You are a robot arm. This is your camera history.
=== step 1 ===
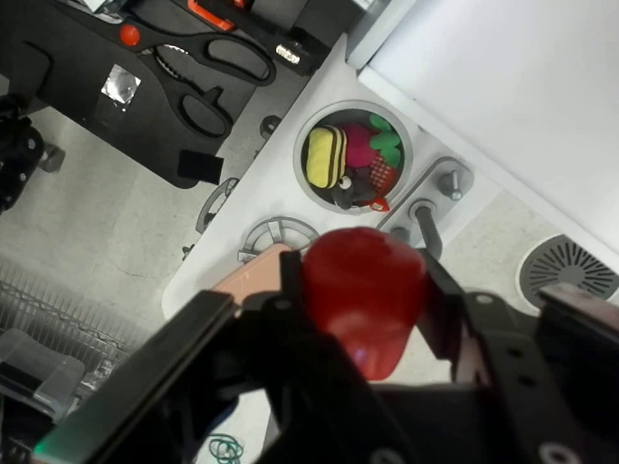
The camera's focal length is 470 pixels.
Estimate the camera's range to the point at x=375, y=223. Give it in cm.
70.7cm
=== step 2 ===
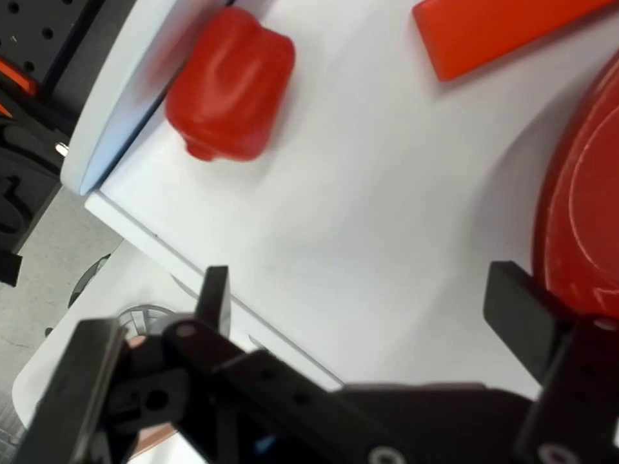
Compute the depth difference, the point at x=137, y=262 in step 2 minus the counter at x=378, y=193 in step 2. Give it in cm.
42.1cm
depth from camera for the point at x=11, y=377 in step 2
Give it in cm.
120.4cm
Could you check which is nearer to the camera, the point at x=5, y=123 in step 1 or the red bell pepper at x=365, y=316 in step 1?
the red bell pepper at x=365, y=316 in step 1
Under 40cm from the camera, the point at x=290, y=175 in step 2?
yes
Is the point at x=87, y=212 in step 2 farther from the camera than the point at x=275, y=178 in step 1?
yes
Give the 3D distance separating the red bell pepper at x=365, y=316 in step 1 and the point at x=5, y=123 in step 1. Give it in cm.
38.6cm
